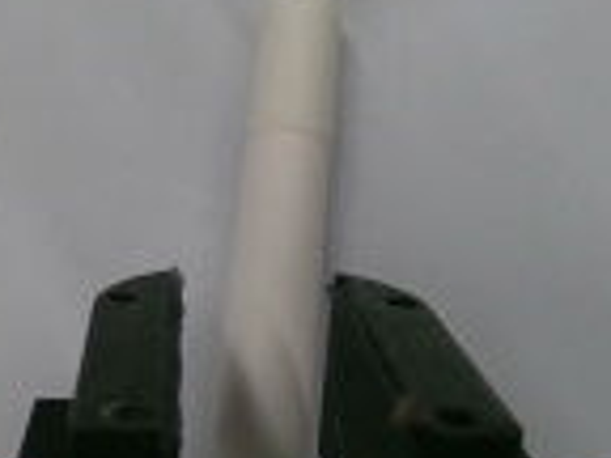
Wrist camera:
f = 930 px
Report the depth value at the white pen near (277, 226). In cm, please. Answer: Approx. 11.3 centimetres
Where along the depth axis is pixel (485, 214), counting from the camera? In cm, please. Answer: Approx. 14.1 centimetres
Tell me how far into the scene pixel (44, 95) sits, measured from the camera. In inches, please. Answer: Approx. 5.6 inches
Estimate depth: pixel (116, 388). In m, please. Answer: Approx. 0.075 metres
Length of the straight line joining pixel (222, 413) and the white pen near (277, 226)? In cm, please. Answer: Approx. 2.6 centimetres
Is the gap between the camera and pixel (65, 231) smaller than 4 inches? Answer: Nope
